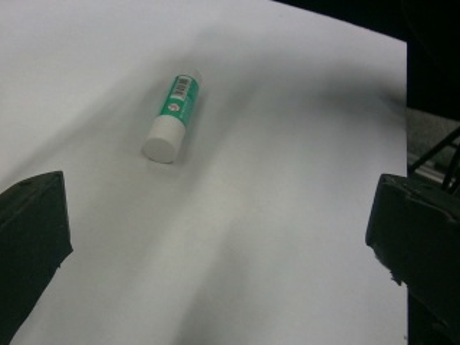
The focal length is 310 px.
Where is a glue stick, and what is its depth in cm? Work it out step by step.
Pixel: (171, 117)
Edges: (158, 112), (187, 124)
Apparent span = sqrt((187 - 158)^2 + (124 - 112)^2) = 31 px
Actual span: about 2.4 cm
Distance from the camera = focal length * actual span / apparent span = 310 * 2.4 / 31 = 24.0 cm
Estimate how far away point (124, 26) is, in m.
0.36
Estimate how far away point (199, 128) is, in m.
0.27
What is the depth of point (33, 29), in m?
0.34
